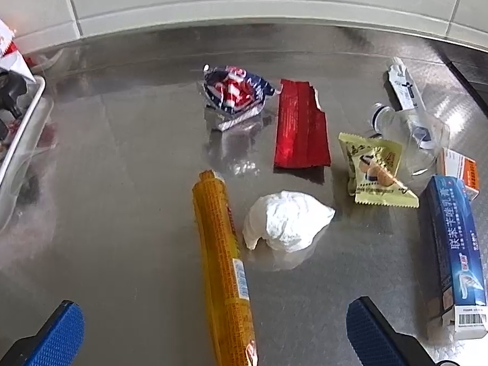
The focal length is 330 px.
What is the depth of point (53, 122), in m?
0.371
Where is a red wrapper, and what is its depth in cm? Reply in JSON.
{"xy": [299, 131], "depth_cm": 32.1}
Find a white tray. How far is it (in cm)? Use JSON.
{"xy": [15, 157], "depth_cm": 34.0}
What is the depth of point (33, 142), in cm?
35.2
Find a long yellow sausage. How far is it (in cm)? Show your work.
Pixel: (225, 280)
Opposite edges: (204, 295), (247, 288)
Size in pixels = √((247 - 204)² + (295 - 288)²) = 44 px
Physical size ≈ 3.2 cm
Distance from the camera = focal length × physical size / size in pixels = 330 × 3.2 / 44 = 24.0 cm
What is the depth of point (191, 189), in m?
0.301
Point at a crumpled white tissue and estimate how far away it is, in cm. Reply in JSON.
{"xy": [286, 222], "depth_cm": 23.2}
